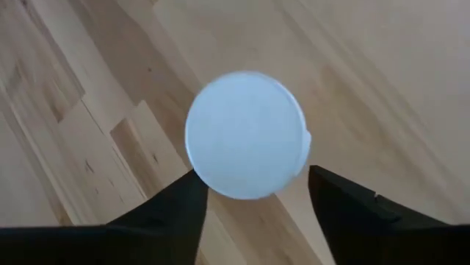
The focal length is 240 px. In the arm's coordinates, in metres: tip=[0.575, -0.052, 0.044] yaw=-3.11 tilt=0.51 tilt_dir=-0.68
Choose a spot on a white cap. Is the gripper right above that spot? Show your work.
White cap: pixel (247, 137)
Where the gripper would land: (260, 174)
Offset right in the image ~ 0.004 m
Offset up in the image ~ 0.018 m
Image right, in the arm's axes = (cos(yaw), sin(yaw)) = (cos(-3.11), sin(-3.11)) = (-1.000, -0.032)
Image up, in the arm's axes = (-sin(yaw), cos(yaw)) = (0.032, -1.000)
Move = offset right * image right + offset up * image up = 0.004 * (-1.000, -0.032) + 0.018 * (0.032, -1.000) = (-0.003, -0.018) m
New position = tip + move = (0.575, -0.052) + (-0.003, -0.018) = (0.572, -0.070) m
Length of the move = sqrt((-0.003)**2 + (-0.018)**2) = 0.018 m
Lined up (within 0.02 m)? 0.018 < 0.02, so yes
